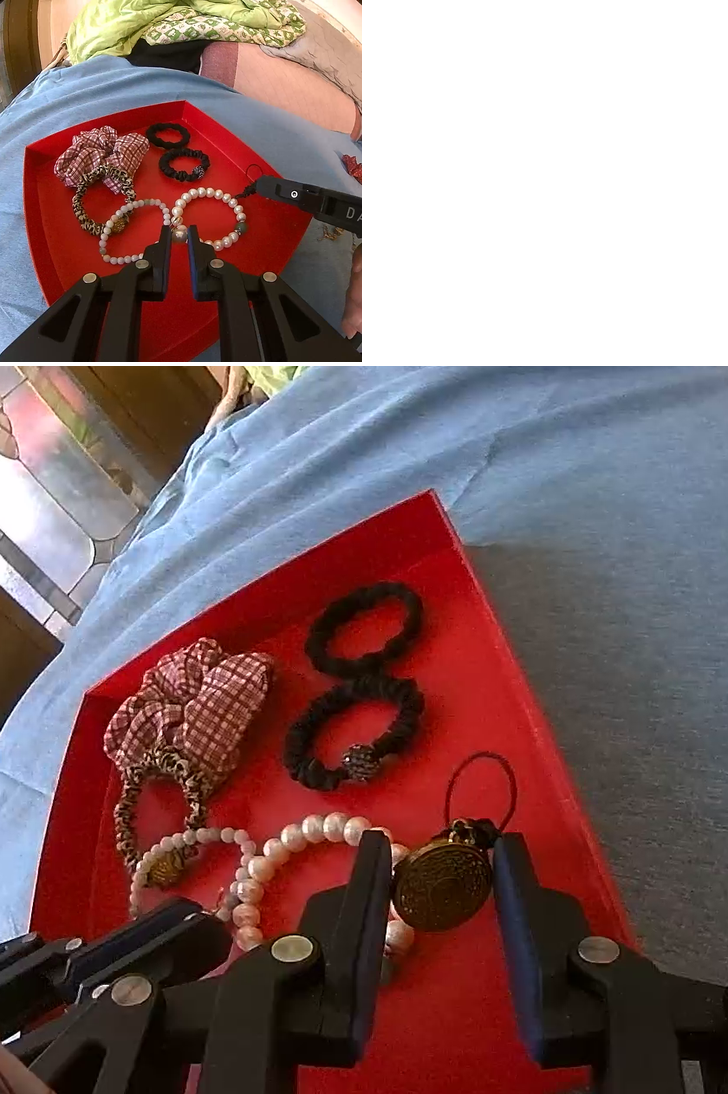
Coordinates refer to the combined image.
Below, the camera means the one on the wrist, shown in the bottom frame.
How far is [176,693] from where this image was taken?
24.6 cm

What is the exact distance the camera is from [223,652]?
0.259 m

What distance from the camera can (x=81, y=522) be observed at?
0.835 meters

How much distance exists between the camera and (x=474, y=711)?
0.619 ft

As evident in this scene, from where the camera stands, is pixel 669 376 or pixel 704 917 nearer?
pixel 704 917

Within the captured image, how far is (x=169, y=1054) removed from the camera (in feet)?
0.225

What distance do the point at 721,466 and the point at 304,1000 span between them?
0.912 ft

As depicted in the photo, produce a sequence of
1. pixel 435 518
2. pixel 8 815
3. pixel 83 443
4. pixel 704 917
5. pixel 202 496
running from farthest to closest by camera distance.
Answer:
pixel 83 443, pixel 202 496, pixel 8 815, pixel 435 518, pixel 704 917

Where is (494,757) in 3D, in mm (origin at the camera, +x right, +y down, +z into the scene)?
(43, 9, 174)

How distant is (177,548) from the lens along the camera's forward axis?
0.412 metres

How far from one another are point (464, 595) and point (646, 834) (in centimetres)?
13.3

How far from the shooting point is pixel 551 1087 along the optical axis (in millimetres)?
85

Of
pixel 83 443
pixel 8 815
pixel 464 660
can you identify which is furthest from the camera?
pixel 83 443

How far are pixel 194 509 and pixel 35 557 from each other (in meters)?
0.538

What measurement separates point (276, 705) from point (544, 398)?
0.898 ft

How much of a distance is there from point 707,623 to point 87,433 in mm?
1038

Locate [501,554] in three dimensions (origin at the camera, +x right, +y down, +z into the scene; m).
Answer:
(0.064, -0.082, 0.234)

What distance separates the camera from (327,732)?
21.9 centimetres

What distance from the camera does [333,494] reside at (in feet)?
1.118

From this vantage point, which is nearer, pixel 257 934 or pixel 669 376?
pixel 257 934

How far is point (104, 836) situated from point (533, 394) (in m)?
0.394

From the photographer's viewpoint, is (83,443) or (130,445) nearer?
(83,443)

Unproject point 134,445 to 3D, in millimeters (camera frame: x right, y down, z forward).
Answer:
(-464, -538, 862)
